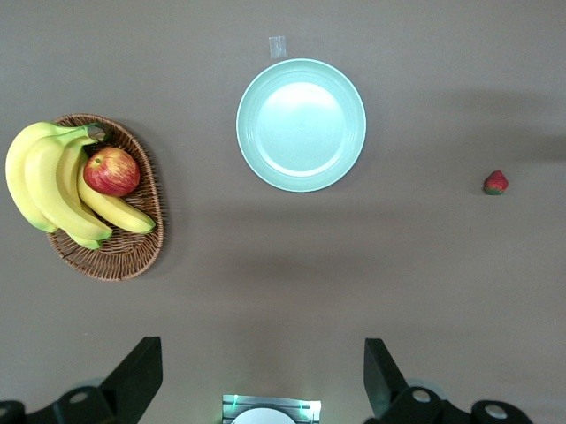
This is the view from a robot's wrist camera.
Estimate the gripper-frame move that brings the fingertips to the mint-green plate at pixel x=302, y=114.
3.5 centimeters right / 18.7 centimeters up / 38.6 centimeters forward
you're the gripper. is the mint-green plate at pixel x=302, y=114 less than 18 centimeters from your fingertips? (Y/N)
N
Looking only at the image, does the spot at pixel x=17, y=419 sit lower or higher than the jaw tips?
lower
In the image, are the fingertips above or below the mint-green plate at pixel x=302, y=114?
below
